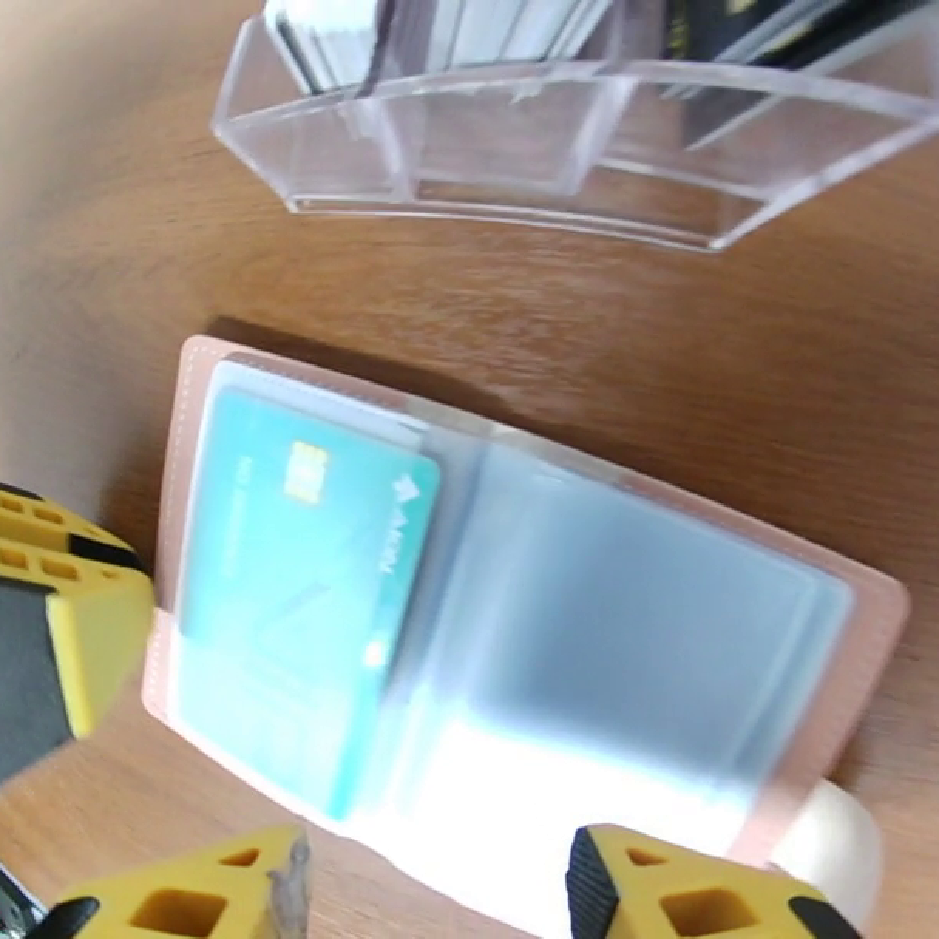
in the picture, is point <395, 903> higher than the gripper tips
No.
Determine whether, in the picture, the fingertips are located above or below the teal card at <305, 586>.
The fingertips appear below the teal card at <305, 586> in the picture.
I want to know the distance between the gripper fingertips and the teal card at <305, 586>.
67 mm, roughly.
